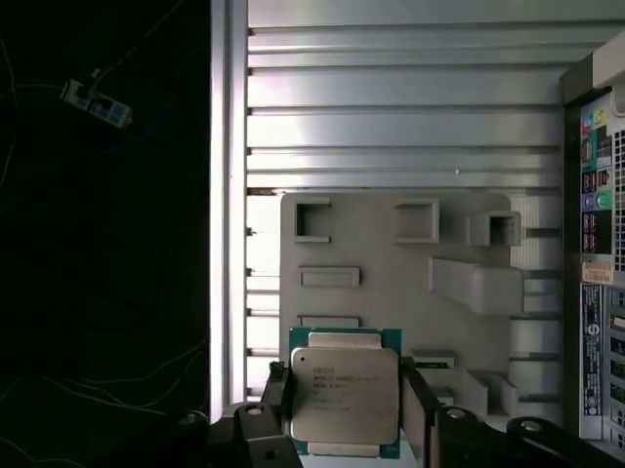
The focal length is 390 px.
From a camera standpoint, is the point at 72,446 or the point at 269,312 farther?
the point at 72,446

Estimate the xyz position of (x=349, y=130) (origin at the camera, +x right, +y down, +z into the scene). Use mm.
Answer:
(37, -108, 376)

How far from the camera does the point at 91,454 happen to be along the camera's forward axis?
125.5 centimetres

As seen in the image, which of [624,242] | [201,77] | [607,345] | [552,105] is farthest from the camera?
[201,77]

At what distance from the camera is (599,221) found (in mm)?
323

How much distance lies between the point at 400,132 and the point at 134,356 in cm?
117.8

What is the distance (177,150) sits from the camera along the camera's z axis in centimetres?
120.5

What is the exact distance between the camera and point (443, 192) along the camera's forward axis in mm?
372

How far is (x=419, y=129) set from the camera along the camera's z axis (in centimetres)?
37.2

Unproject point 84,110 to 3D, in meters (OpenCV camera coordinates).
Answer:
(-0.720, -0.417, 1.219)

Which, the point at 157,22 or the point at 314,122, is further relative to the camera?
the point at 157,22

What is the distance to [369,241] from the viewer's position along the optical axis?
36.9 centimetres

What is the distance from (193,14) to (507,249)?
1230 millimetres

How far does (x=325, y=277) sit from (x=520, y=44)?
0.952ft

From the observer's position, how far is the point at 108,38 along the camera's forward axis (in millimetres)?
1211

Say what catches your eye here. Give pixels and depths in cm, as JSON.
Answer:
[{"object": "grey plastic holder tray", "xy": [391, 245], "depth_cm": 36.8}, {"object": "cpu", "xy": [344, 391], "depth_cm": 15.1}]

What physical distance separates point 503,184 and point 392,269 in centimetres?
13.4

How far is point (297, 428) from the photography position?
0.503ft
